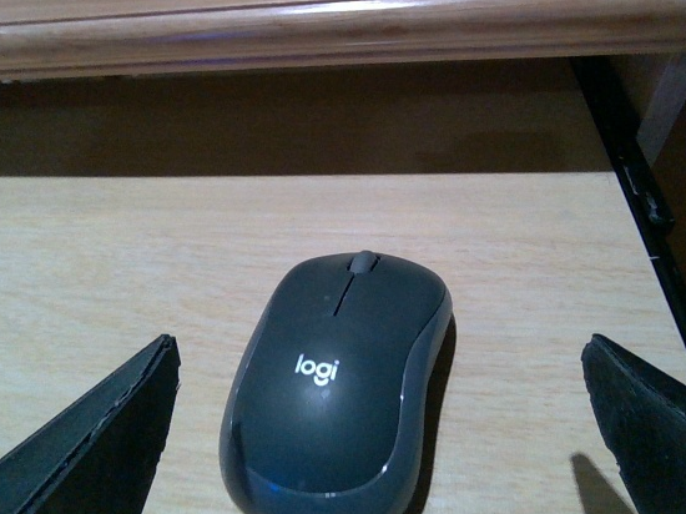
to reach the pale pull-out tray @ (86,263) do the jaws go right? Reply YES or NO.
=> NO.
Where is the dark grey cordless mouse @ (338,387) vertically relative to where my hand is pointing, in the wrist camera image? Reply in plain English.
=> The vertical component of the dark grey cordless mouse @ (338,387)'s offset from the gripper axis, in the wrist image, is 23 mm down.
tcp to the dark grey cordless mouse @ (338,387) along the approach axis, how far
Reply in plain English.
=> Along where the gripper points, the separation between its tips and the dark grey cordless mouse @ (338,387) is 13 mm.
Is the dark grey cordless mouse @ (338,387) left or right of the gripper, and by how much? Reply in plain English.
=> Compared with the fingertips, the dark grey cordless mouse @ (338,387) sits off to the side by 7 mm to the left.
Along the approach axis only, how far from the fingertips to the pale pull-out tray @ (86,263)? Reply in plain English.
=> To be level with the pale pull-out tray @ (86,263), the gripper must still advance 109 mm.
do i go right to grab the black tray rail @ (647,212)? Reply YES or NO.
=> YES.
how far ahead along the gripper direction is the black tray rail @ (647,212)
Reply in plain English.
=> The approach-axis offset between the TCP and the black tray rail @ (647,212) is 97 mm.
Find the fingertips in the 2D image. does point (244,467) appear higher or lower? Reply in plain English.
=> Point (244,467) is lower in the 2D image.
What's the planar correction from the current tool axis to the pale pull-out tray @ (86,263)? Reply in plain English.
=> Aligning the claw with the pale pull-out tray @ (86,263) in gripper coordinates takes 119 mm to the left and 48 mm down.
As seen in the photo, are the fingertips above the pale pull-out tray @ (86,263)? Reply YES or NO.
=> NO.
